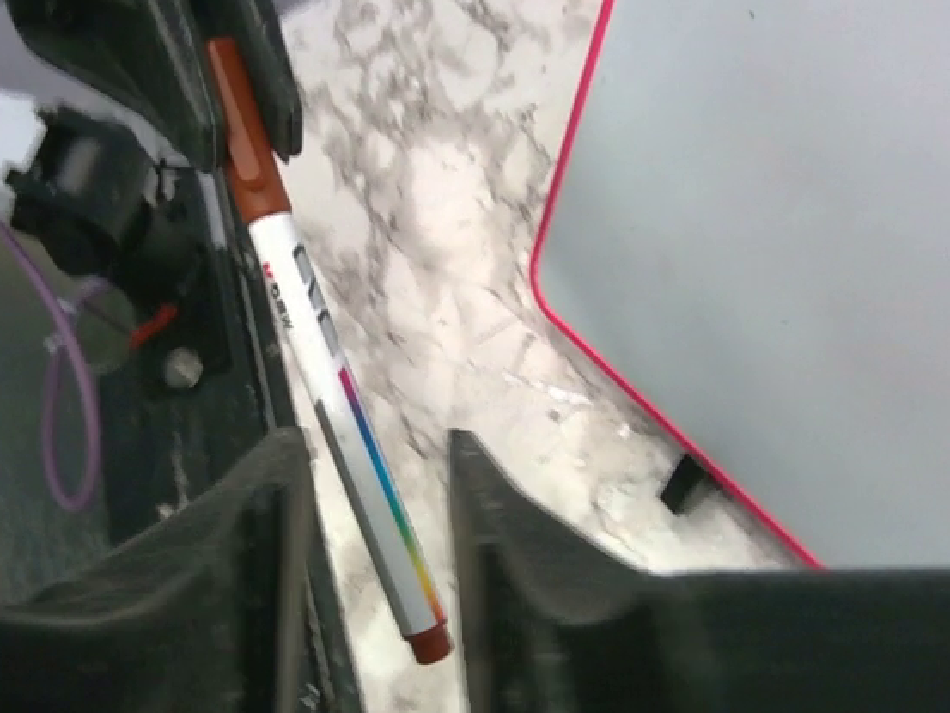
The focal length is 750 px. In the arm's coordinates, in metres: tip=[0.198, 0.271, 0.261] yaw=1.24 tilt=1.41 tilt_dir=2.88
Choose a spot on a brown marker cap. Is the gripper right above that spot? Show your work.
Brown marker cap: pixel (261, 198)
Going straight down, the gripper lands at: (386, 449)
Offset right in the image: about -0.015 m
Offset up in the image: about 0.046 m
Image right, in the arm's axes = (cos(yaw), sin(yaw)) = (cos(1.24), sin(1.24)) = (0.325, 0.946)
Image up, in the arm's axes = (-sin(yaw), cos(yaw)) = (-0.946, 0.325)
Move = offset right * image right + offset up * image up = -0.015 * (0.325, 0.946) + 0.046 * (-0.946, 0.325) = (-0.048, 0.001) m
Target = tip + move = (0.198, 0.271) + (-0.048, 0.001) = (0.150, 0.272) m
Length of the move = sqrt((-0.048)^2 + 0.001^2) = 0.048 m
Lined up (within 0.02 m)? 0.048 >= 0.02, so no
